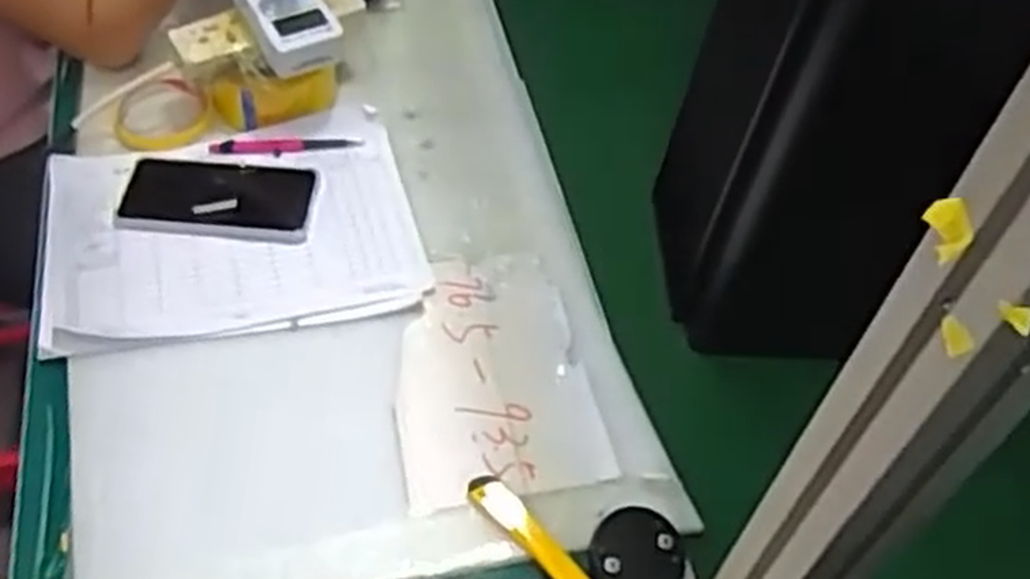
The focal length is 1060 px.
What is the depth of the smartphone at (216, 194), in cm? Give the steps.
Edge pixels: (122, 193), (311, 208)
Real span across the line of sight ≈ 15.9 cm
Apparent span = √((311 − 122)² + (208 − 193)²) = 190 px
Depth = focal length × real span / apparent span = 1060 × 15.9 / 190 = 88.7 cm
